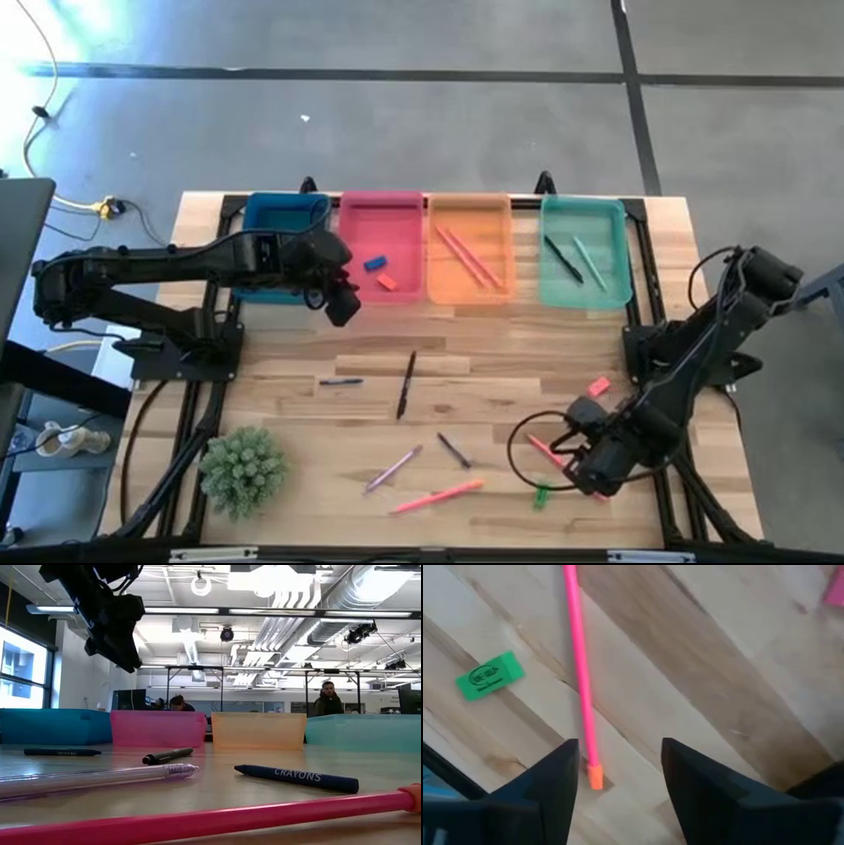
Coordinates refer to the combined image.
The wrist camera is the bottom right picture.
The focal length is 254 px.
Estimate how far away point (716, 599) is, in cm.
15.0
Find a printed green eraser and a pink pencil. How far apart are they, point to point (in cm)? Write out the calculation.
Printed green eraser: at (489, 675), depth ≈ 18.0 cm
Pink pencil: at (577, 658), depth ≈ 17.0 cm
Difference in the image plane ≈ 6.5 cm
Depth difference = 18.0 - 17.0 = 1.0 cm
Straight-line distance = √(difference in the image plane² + depth difference²) = √(6.5² + 1.0²) = 6.6 cm
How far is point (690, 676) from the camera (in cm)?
16.8
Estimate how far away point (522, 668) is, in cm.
18.1
